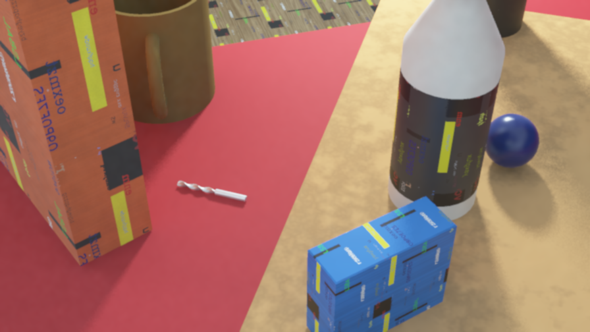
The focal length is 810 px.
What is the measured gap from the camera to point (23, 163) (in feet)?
1.79

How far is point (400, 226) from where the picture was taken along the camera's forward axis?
465 millimetres

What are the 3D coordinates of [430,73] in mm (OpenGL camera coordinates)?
(81, 55, -487)

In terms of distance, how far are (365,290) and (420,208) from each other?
0.196 ft

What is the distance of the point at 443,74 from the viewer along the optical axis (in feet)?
1.58

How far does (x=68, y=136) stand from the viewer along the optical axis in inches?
18.51

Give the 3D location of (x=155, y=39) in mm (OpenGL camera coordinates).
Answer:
(-100, 90, -581)

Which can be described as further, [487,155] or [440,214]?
[487,155]

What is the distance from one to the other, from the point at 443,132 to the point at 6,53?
0.26 metres

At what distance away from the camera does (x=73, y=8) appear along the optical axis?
1.399 ft

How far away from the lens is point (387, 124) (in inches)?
25.38

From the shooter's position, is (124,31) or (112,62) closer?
(112,62)

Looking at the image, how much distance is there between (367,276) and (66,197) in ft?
0.62

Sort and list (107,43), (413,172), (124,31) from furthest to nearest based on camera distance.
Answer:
(124,31)
(413,172)
(107,43)

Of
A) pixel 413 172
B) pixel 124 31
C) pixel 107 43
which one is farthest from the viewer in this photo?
pixel 124 31

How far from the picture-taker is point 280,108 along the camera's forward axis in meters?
0.66

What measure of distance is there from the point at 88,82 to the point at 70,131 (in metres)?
0.03

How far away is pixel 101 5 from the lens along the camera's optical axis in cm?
43.6

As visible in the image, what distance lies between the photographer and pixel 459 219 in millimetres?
567

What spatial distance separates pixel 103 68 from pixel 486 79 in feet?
0.74

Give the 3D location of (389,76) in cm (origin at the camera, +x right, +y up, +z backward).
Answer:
(8.0, 7.6, -69.3)

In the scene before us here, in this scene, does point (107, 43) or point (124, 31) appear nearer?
point (107, 43)

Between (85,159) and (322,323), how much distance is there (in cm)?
17.1
